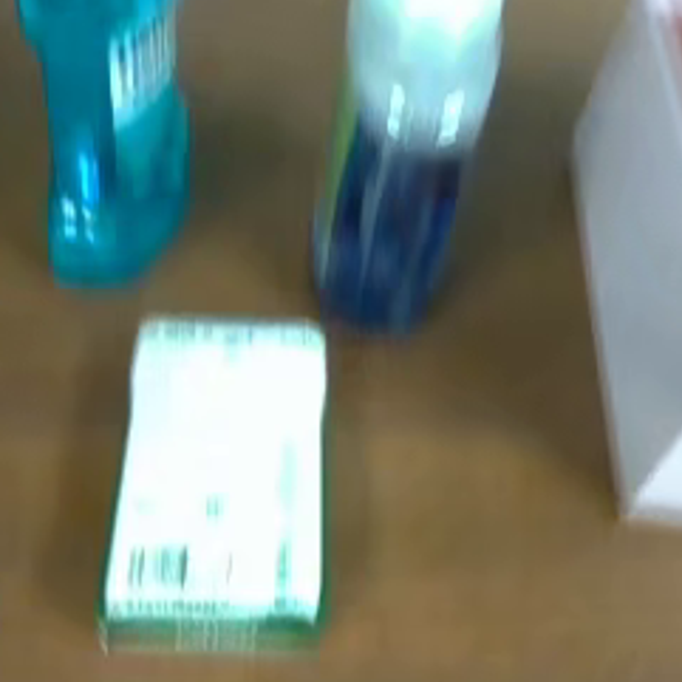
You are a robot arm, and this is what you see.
Q: Quick question, how long is the green-and-white Dettol soap packet? Round it.
A: The maximum extent of the green-and-white Dettol soap packet is roughly 4 inches.
Q: The green-and-white Dettol soap packet width? Round it.
A: From the image, the width of the green-and-white Dettol soap packet is estimated at 2 inches.
Q: How far into the scene is the green-and-white Dettol soap packet, counting from the camera? Round it.
A: The camera is separated from the green-and-white Dettol soap packet by 9 inches.
